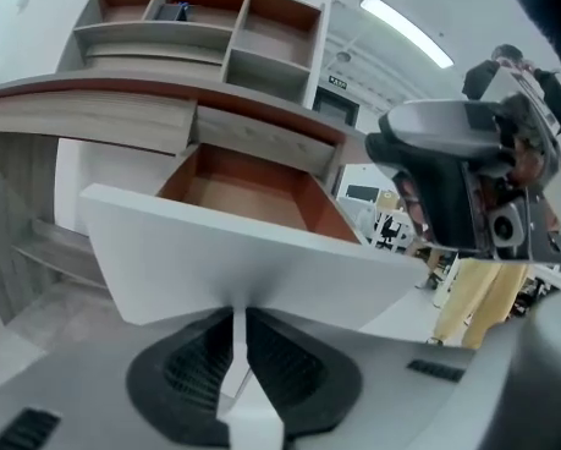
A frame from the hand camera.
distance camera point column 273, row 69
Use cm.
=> 46.4 centimeters
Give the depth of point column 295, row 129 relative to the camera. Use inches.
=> 9.2 inches
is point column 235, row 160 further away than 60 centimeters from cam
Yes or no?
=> no
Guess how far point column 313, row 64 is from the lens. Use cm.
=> 45.0 centimeters
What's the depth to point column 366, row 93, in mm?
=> 2839 millimeters
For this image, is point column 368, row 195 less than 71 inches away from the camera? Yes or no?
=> no
